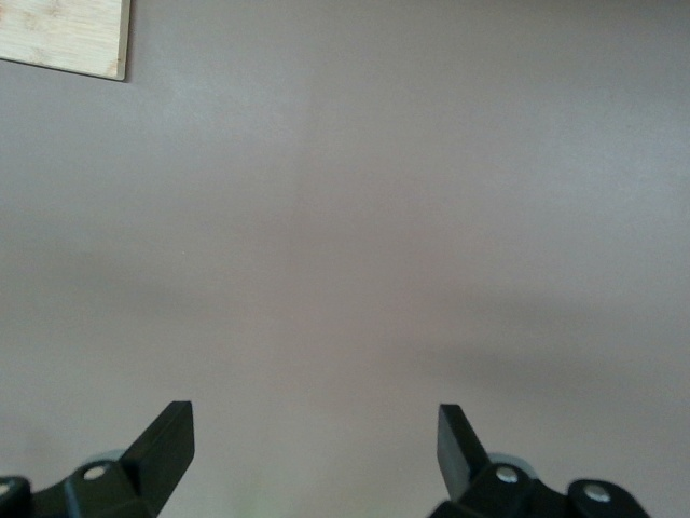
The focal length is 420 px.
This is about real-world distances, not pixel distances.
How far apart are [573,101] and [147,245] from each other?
56.5cm

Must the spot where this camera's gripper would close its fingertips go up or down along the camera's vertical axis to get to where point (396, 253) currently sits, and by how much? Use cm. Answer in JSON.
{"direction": "up", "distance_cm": 7.0}

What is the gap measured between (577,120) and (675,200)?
0.16 meters

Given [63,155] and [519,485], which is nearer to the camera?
[519,485]

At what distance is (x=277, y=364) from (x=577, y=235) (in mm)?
427

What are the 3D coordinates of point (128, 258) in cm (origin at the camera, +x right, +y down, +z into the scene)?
(-29.7, -0.3, 56.3)

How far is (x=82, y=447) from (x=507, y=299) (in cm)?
65.7

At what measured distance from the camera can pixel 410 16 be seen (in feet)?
1.58

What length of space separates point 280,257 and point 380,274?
0.433 feet

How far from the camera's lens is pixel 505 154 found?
1.661 feet

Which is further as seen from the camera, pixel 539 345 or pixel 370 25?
pixel 539 345

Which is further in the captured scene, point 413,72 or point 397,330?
point 397,330

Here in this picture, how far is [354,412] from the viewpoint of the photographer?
1.923ft

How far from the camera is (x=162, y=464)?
12.4 cm

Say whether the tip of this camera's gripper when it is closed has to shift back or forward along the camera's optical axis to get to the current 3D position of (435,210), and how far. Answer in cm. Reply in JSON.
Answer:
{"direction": "forward", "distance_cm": 36.1}

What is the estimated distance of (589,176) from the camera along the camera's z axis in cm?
50.5

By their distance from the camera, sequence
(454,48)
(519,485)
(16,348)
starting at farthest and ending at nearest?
(16,348), (454,48), (519,485)

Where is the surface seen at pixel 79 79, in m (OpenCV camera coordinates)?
(-0.337, -0.228, 0.519)

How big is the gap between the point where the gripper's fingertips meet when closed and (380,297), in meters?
0.39

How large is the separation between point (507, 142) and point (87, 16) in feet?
1.72

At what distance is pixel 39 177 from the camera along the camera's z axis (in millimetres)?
548

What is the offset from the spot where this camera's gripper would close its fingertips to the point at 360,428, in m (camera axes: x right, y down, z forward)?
(0.029, 0.179, 0.427)

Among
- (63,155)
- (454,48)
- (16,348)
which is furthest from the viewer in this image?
(16,348)

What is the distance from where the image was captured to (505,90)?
49.2 cm

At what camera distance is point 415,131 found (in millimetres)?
507

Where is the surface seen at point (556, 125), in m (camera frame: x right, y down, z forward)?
(0.250, -0.162, 0.496)

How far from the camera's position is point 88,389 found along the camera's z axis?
1.987 feet
